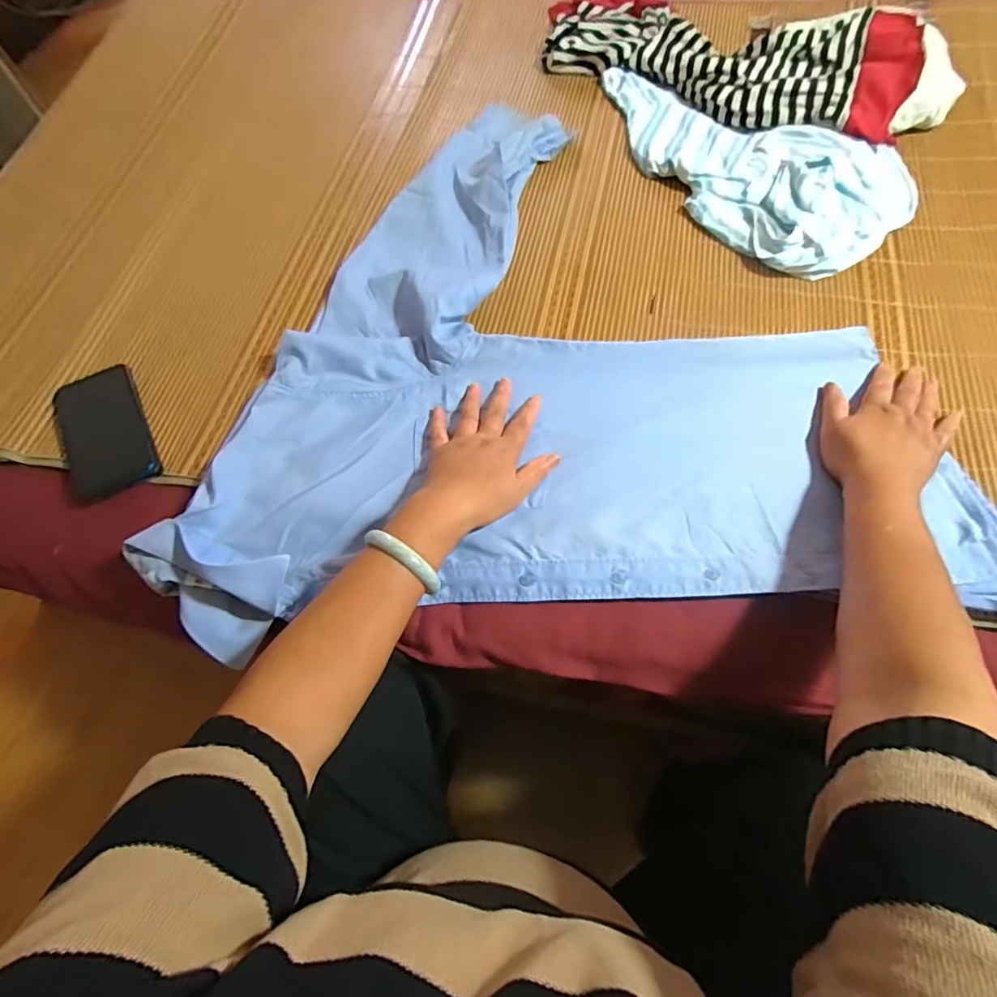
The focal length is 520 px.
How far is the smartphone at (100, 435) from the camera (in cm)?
55.3
